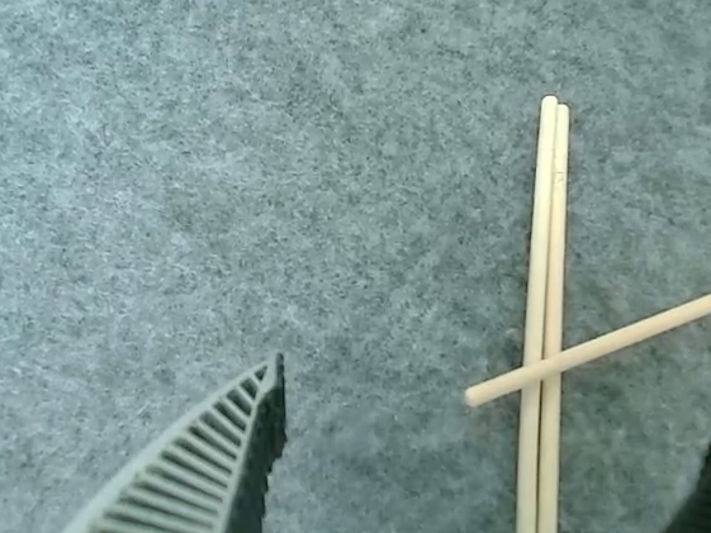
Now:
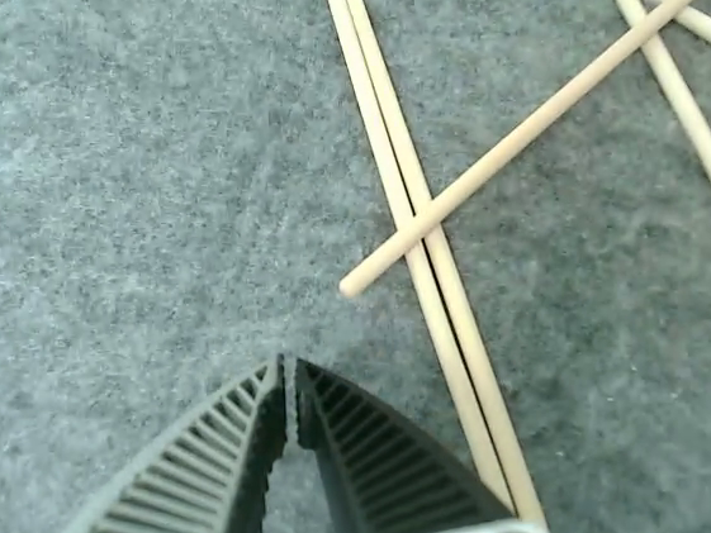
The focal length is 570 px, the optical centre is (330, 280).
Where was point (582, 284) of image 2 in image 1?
[651, 464]
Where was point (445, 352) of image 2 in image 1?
[525, 479]
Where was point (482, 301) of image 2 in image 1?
[567, 446]
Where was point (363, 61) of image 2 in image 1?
[549, 199]
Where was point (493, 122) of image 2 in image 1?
[633, 296]
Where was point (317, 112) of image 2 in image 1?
[491, 225]
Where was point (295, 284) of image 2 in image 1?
[422, 369]
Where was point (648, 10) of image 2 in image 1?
out of view
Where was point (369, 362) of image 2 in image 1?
[459, 460]
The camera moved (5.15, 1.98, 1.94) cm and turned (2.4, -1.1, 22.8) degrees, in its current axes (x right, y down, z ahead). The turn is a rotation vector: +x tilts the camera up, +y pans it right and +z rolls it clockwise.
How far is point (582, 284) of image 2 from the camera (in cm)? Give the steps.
In image 1: (651, 464)
Lens distortion: small
Without the rotation = (651, 464) rotated by (-2.4, 1.1, -22.8) degrees = (721, 348)
Disparity in x = 721 - 582 = 139 px
Pixels from centre = 721 - 330 = 391 px
Depth = (focal length * move right - pixels from centre * move ahead) / disparity = (570 * 5.15 - 391 * 1.94) / 139 = (2935.5 - 758.54) / 139 = 2176.96 / 139 = 15.7 cm
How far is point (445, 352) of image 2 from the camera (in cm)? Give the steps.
In image 1: (525, 479)
Lens distortion: small
Without the rotation = (525, 479) rotated by (-2.4, 1.1, -22.8) degrees = (608, 411)
Disparity in x = 608 - 445 = 163 px
Pixels from centre = 608 - 330 = 278 px
Depth = (focal length * move right - pixels from centre * move ahead) / disparity = (570 * 5.15 - 278 * 1.94) / 163 = (2935.5 - 539.32) / 163 = 2396.18 / 163 = 14.7 cm
